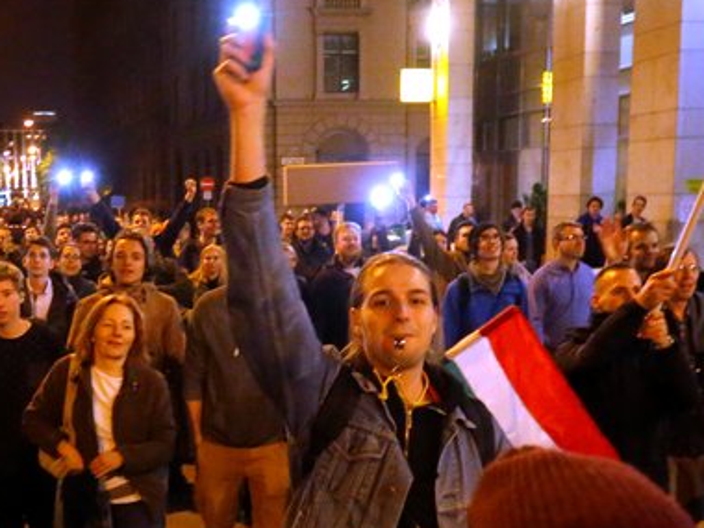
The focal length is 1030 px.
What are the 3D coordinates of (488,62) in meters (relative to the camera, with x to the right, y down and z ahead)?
(3.87, -5.70, 29.52)

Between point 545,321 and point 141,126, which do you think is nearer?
point 545,321

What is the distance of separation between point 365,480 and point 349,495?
0.19ft

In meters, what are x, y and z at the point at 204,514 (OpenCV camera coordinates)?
(-0.83, 1.42, 5.76)

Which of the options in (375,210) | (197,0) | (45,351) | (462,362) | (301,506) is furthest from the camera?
(197,0)

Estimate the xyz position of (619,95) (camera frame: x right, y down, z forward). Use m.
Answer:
(5.33, -3.33, 20.61)

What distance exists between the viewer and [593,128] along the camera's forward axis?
19.4 meters

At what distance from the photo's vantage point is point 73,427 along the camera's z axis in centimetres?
479

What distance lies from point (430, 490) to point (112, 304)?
107 inches

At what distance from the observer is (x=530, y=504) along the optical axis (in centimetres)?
133

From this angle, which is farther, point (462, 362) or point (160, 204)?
point (160, 204)

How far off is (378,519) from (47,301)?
5.87m

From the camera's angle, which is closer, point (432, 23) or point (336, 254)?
point (336, 254)

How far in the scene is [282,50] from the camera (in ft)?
145

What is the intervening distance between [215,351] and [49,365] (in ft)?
2.97

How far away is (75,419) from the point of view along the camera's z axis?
4.80 metres

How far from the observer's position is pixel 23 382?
547 centimetres

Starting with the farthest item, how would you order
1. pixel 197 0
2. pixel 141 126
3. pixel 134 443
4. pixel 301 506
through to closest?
pixel 141 126 > pixel 197 0 > pixel 134 443 > pixel 301 506

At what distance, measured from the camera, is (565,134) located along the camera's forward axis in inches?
797

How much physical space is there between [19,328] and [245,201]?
3.44 meters

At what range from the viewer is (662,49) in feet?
53.3

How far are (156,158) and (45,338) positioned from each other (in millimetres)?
66579

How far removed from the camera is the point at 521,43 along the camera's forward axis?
2726 cm
